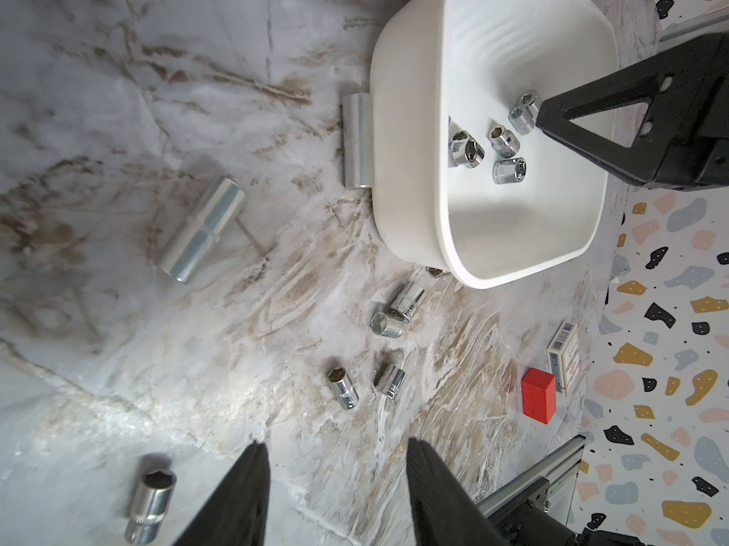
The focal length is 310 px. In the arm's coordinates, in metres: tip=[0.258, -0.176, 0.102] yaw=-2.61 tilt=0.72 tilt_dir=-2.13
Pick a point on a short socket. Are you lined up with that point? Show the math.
Short socket: pixel (343, 389)
Spot straight below the gripper: (237, 362)
Error right in the picture ≈ 0.062 m
Error up in the picture ≈ -0.029 m
Picture right, in the arm's axes = (cos(yaw), sin(yaw)) = (cos(-2.61), sin(-2.61)) = (-0.862, -0.507)
Picture up, in the arm's axes = (-sin(yaw), cos(yaw)) = (0.507, -0.862)
Move = error right × picture right + error up × picture up = 0.062 × (-0.862, -0.507) + (-0.029) × (0.507, -0.862) = (-0.068, -0.006) m
New position = tip + move = (0.258, -0.176) + (-0.068, -0.006) = (0.190, -0.182) m
Distance to move = √((-0.068)² + (-0.006)²) = 0.068 m
Lined up (within 0.02 m)? 0.068 ≥ 0.02, so no
